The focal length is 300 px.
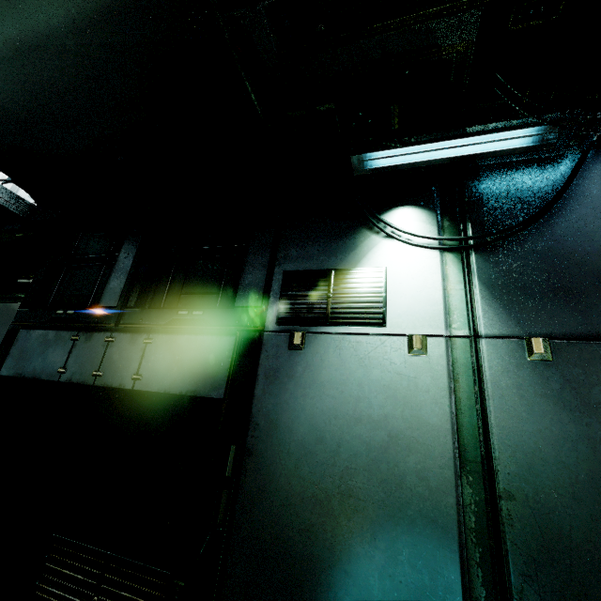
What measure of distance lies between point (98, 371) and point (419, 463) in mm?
3206

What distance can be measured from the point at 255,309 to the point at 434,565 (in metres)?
2.27

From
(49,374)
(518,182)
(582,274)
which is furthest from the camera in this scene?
(49,374)

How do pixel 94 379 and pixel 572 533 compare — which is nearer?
pixel 572 533

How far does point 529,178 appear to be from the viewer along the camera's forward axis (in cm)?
264

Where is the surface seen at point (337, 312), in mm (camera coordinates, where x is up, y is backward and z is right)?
(-104, -2654, 328)

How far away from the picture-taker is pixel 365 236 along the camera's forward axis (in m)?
2.90

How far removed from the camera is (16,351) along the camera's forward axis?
3703mm

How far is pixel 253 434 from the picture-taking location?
2471 millimetres

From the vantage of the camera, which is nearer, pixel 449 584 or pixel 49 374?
pixel 449 584

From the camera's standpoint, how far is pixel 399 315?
2.50 meters

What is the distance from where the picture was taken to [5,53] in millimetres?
2402

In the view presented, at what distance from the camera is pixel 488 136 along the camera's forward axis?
2.51m

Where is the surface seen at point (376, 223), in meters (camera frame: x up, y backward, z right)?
(0.73, -2.85, 0.72)

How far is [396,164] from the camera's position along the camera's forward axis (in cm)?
293

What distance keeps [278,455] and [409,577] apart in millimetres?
1097

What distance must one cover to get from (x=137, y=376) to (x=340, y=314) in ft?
7.00

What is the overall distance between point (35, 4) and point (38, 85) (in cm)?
74

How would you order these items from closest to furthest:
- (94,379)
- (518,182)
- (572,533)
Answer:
(572,533)
(518,182)
(94,379)

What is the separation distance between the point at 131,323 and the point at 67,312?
109cm

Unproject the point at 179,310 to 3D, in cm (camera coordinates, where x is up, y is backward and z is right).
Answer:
(-11, -321, -129)

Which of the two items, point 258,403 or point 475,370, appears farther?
point 258,403

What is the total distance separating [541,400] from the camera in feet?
6.58
